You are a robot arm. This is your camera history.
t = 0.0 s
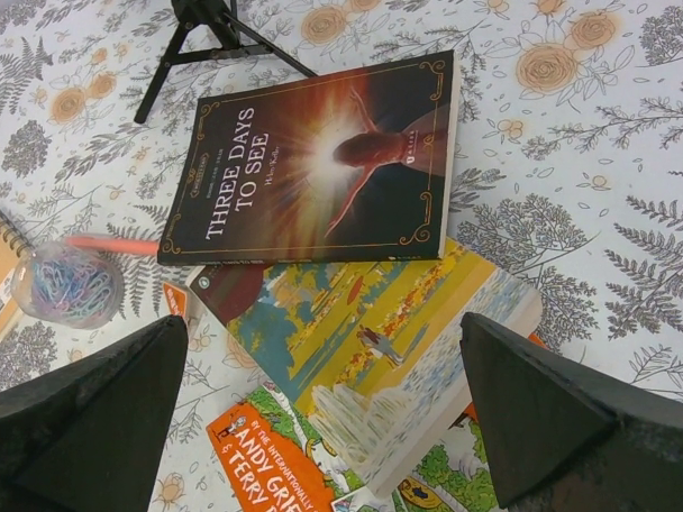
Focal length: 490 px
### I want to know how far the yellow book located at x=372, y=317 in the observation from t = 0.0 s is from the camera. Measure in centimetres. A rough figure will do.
27

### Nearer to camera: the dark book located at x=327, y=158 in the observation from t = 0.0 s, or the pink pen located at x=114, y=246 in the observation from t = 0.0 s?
dark book

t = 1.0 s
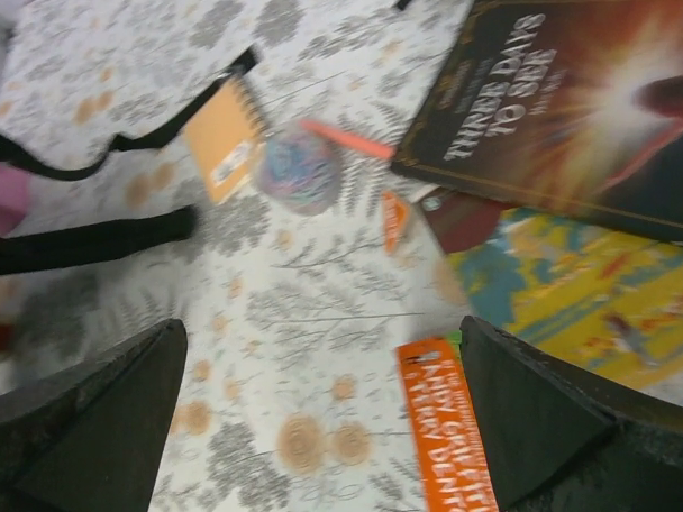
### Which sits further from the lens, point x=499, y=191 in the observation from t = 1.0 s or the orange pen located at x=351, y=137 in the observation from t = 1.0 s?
orange pen located at x=351, y=137 in the observation from t = 1.0 s

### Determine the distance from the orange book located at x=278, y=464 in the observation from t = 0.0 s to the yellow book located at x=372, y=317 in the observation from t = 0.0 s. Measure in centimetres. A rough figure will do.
11

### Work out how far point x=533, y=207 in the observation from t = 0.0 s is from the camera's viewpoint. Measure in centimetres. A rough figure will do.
32

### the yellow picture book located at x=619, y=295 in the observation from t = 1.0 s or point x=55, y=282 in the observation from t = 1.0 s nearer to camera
yellow picture book located at x=619, y=295 in the observation from t = 1.0 s

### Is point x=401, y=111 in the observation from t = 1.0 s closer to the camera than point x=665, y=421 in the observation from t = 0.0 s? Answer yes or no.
no

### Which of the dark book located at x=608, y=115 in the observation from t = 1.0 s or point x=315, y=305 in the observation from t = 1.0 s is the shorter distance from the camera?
dark book located at x=608, y=115 in the observation from t = 1.0 s

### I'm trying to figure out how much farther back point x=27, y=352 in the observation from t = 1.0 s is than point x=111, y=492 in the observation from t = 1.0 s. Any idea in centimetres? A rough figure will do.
45

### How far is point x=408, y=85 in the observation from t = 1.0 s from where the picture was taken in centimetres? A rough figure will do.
38

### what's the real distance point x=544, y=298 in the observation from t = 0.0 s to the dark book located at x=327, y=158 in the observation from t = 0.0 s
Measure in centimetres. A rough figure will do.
16

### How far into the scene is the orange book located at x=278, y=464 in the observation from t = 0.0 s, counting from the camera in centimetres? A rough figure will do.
29

